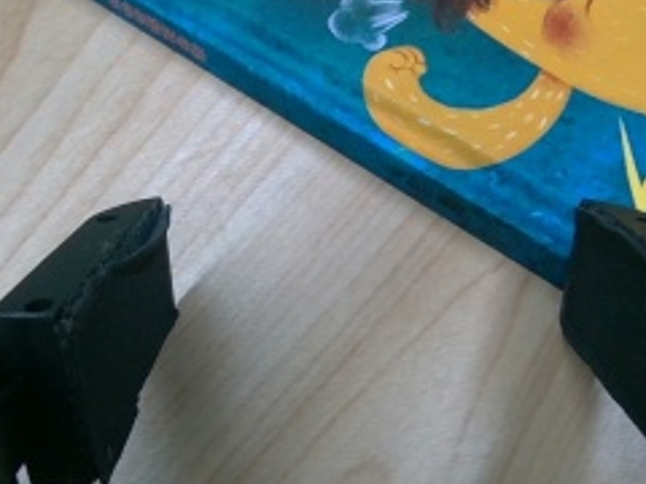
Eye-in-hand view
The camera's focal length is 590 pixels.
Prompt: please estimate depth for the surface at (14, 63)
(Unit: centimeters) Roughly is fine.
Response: 13

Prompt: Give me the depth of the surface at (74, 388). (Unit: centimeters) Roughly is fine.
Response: 7

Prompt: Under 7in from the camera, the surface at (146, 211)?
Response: yes

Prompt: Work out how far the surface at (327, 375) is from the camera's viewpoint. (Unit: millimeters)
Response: 100

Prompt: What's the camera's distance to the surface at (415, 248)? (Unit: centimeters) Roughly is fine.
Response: 11

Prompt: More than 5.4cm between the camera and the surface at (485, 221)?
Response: yes

